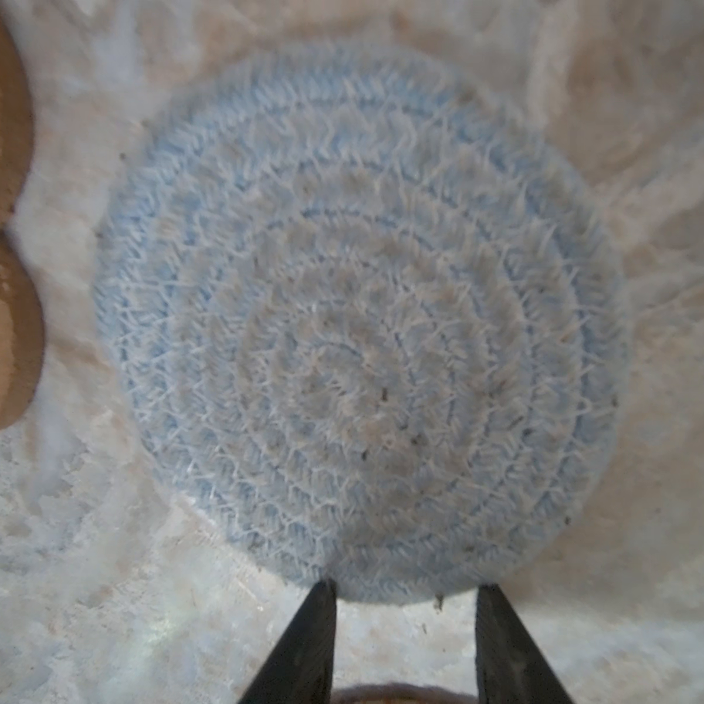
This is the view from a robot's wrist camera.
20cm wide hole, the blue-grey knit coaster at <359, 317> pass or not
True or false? True
